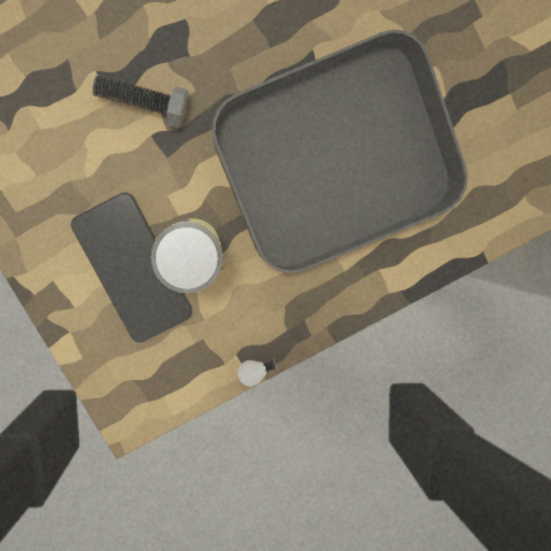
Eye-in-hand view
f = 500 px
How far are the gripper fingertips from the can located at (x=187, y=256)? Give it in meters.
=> roughly 0.236 meters
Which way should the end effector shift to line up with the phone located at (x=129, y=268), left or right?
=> For the phone located at (x=129, y=268), it's left.
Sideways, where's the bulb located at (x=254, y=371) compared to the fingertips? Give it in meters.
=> 0.025 meters to the right, more or less.
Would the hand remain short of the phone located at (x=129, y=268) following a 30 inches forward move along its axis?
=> No.
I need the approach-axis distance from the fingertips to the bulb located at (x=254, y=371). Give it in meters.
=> About 0.345 meters.
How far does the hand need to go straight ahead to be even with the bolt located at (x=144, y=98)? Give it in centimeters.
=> 34.5 centimeters more.
